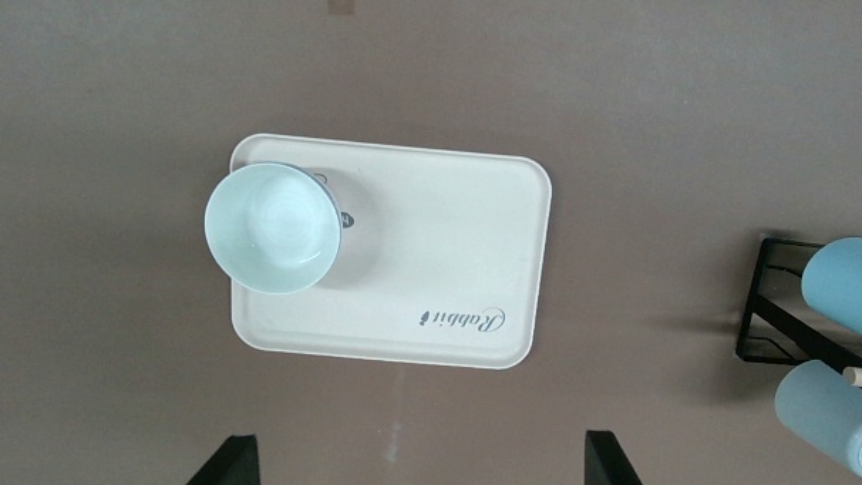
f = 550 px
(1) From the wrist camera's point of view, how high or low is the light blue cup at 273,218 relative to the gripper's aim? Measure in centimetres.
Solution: up by 4.7cm
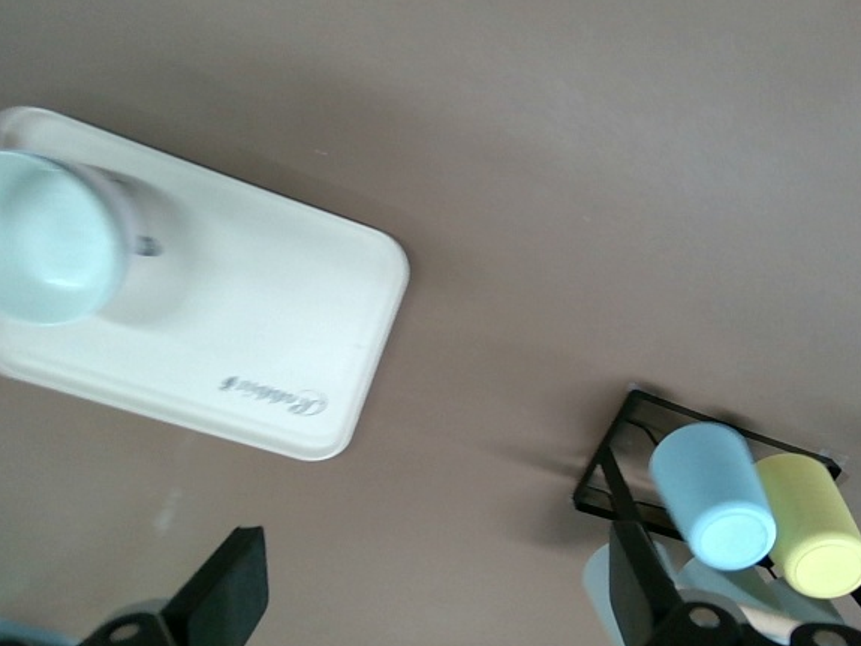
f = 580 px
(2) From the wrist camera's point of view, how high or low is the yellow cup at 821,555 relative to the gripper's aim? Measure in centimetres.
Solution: down by 12.1cm
